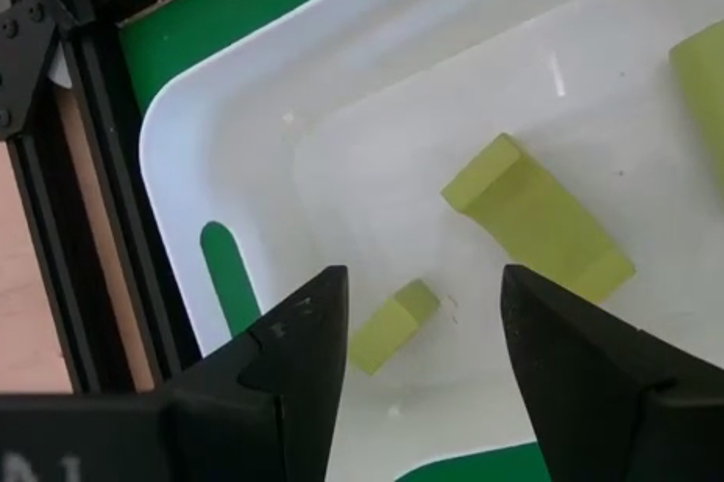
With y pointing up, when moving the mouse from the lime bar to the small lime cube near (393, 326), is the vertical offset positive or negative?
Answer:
Negative
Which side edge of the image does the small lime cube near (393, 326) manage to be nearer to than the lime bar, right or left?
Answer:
Left
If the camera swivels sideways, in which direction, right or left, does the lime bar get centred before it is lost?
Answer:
Right
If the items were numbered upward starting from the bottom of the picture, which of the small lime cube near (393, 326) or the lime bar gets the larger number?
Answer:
The lime bar
